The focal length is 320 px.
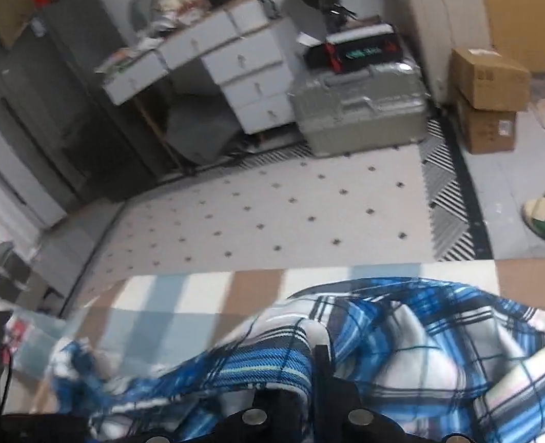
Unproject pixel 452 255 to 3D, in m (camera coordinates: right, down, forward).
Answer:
(0.445, 0.073, 0.691)

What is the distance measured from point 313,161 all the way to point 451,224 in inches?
25.26

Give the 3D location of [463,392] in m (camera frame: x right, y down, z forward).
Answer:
(0.102, 0.090, 0.130)

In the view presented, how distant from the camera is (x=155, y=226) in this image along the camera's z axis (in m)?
1.488

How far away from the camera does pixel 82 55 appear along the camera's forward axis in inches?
52.28

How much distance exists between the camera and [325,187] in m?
1.104

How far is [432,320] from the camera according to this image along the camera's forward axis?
6.11 inches

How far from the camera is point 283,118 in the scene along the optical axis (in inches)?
54.03

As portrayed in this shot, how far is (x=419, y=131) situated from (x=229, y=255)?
79.7 centimetres

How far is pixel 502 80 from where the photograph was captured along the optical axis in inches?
26.78

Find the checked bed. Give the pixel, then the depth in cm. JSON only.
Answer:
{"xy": [204, 288], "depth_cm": 32.2}

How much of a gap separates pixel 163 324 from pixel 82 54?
68.45 inches

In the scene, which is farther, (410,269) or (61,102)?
(61,102)

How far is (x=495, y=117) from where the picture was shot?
0.784m

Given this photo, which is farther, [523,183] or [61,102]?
[61,102]

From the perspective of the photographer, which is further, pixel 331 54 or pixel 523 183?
pixel 331 54

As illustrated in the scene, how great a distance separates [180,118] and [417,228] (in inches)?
54.18

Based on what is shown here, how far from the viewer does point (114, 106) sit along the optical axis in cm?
151.5
